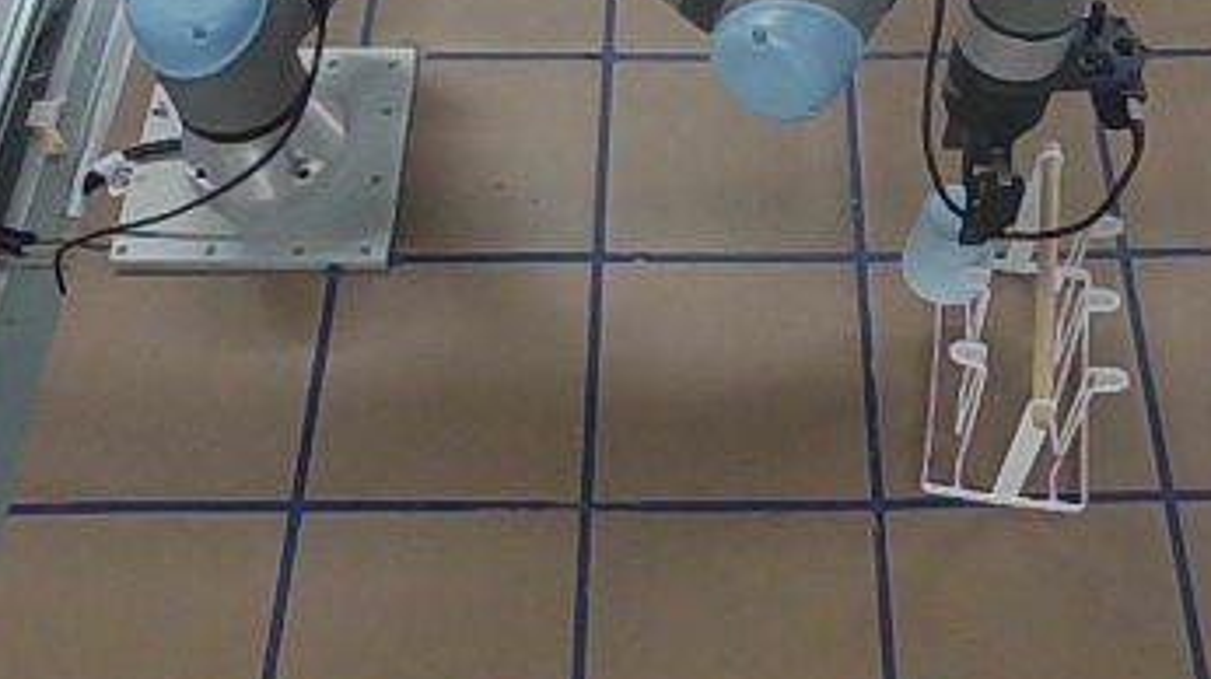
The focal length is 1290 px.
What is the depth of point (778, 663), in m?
0.998
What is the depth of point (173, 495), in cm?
106.3
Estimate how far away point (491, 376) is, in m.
1.118
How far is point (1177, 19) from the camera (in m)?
1.312
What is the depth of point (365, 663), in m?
1.000
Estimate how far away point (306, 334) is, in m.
1.142
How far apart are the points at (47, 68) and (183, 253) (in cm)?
139.5
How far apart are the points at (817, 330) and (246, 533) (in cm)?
50.7
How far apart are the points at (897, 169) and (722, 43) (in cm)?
54.1
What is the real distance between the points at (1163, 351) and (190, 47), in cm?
84.8
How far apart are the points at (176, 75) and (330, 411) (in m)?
0.303
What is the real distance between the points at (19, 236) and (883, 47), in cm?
159.0
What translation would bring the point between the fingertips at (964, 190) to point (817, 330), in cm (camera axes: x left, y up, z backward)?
10.5, -11.0, -13.6
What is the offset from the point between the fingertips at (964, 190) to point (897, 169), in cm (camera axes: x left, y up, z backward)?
2.2, 4.2, -21.9
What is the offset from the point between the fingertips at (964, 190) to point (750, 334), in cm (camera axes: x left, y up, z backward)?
16.4, -11.3, -13.4
